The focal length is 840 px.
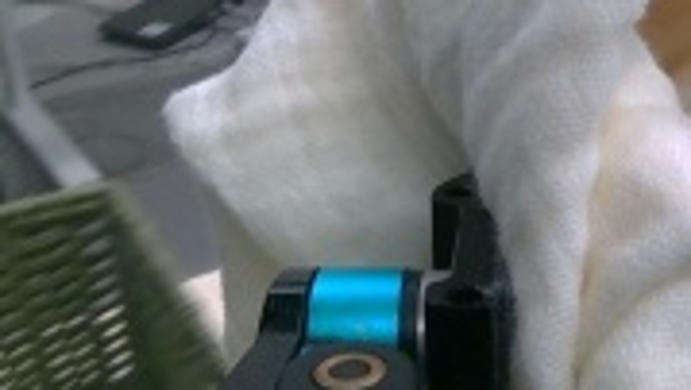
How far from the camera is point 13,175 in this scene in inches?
70.15

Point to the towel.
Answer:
(689,86)

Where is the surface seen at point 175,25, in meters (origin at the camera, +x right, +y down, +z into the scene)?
(-0.428, -0.442, 2.289)

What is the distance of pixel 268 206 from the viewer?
0.405ft

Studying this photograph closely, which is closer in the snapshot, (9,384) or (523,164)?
(523,164)

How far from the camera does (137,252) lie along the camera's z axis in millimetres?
356

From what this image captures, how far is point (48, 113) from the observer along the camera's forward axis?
1.97 metres

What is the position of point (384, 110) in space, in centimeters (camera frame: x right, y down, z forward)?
(0.6, -1.2, 12.1)

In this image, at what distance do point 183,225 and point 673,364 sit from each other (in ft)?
5.20

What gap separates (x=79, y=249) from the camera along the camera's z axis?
38.8 centimetres

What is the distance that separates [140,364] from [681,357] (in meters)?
0.38

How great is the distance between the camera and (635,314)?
7.8 centimetres

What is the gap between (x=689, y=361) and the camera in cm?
7.4

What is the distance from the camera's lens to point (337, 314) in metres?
0.09

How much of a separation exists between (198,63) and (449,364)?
2.18 metres

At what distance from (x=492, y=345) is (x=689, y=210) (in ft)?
0.08

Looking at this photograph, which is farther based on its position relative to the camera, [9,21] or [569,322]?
[9,21]

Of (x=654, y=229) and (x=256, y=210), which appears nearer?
(x=654, y=229)
